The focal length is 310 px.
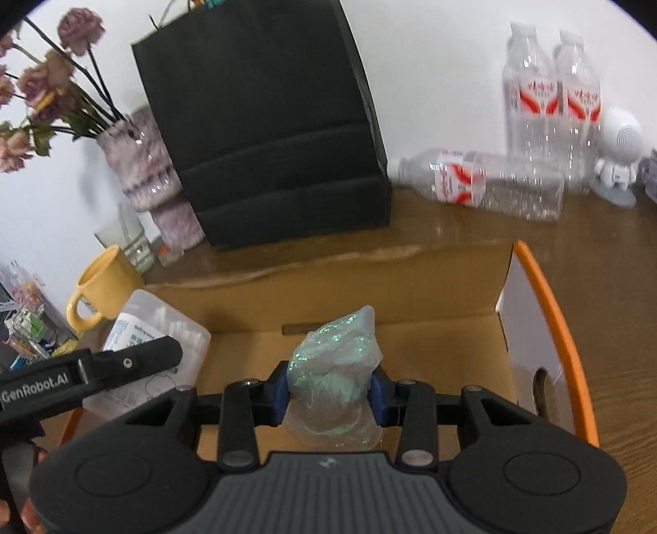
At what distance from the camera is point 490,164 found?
0.925 ft

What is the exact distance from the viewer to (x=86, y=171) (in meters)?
0.501

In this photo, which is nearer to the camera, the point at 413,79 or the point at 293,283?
the point at 293,283

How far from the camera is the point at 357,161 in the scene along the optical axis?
0.972 feet

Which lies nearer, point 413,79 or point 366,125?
point 366,125

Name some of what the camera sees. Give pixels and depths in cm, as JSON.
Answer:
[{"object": "glittery green-white plastic bag", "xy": [335, 369], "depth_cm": 12.1}, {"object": "yellow mug", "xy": [103, 284], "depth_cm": 34.9}, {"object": "black paper bag", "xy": [267, 123], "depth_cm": 28.5}]

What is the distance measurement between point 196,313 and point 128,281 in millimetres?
202

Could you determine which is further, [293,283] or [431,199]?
[431,199]

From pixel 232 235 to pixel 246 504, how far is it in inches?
15.22

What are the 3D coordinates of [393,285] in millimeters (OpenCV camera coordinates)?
(45, -8, 211)

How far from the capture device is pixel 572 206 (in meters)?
0.282

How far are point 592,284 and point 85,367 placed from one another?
358 mm

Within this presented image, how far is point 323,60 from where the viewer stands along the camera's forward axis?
0.224 meters

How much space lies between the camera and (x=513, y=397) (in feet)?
0.549

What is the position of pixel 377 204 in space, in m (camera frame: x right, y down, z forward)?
(0.053, -0.102, 0.326)

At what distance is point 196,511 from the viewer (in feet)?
0.127

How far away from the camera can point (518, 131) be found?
29.2cm

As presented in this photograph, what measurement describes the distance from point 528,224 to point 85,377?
38.6 centimetres
